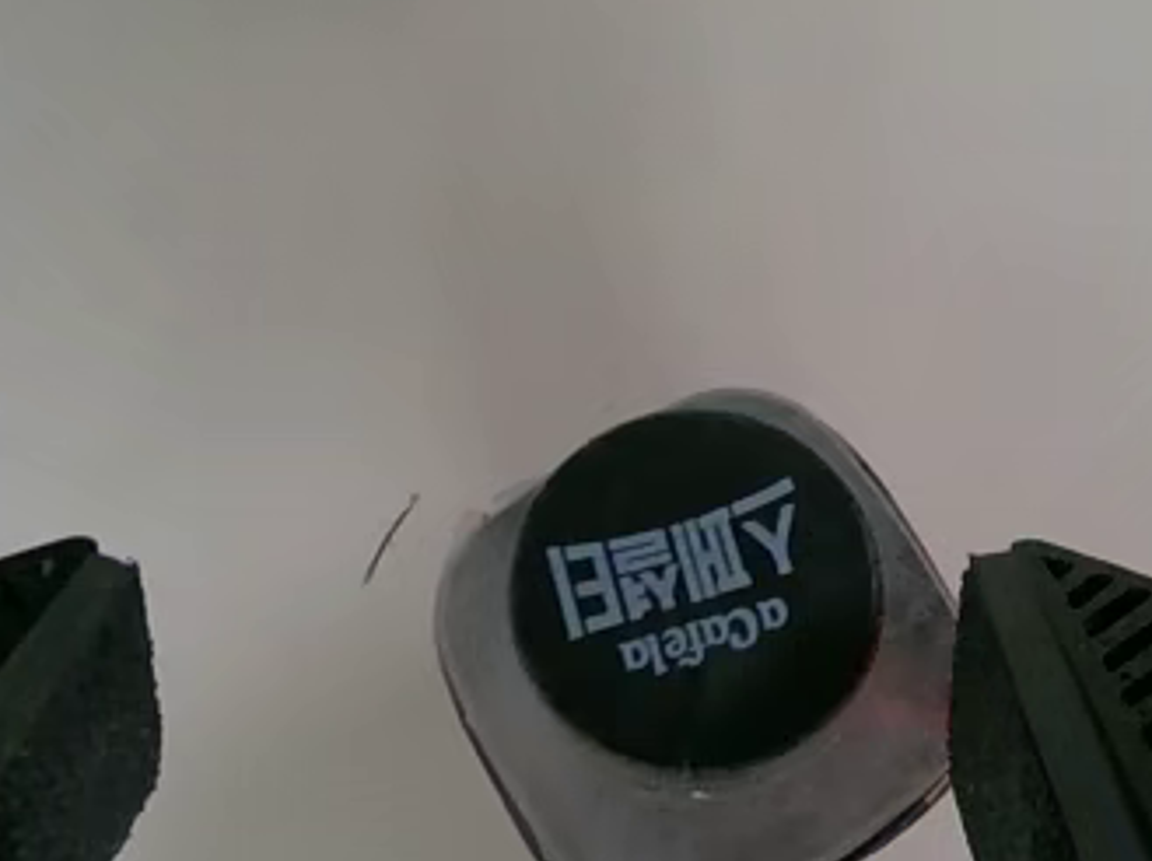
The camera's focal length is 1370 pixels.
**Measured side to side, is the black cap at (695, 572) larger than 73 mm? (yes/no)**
no

